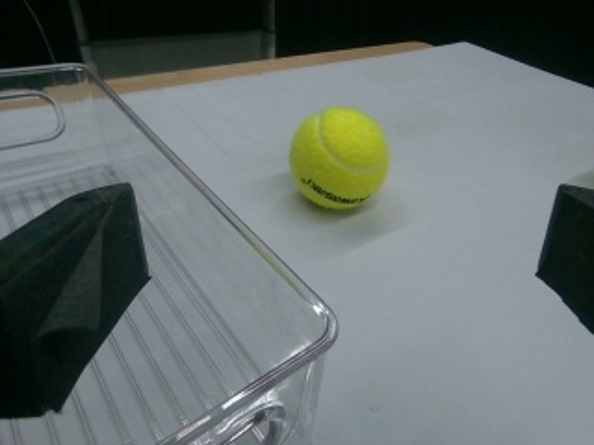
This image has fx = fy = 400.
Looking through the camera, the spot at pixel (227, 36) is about 1.66 m away.
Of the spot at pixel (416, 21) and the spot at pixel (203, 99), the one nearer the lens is the spot at pixel (203, 99).
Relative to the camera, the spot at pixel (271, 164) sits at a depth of 0.32 m.
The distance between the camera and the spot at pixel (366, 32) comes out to 1.72 m.
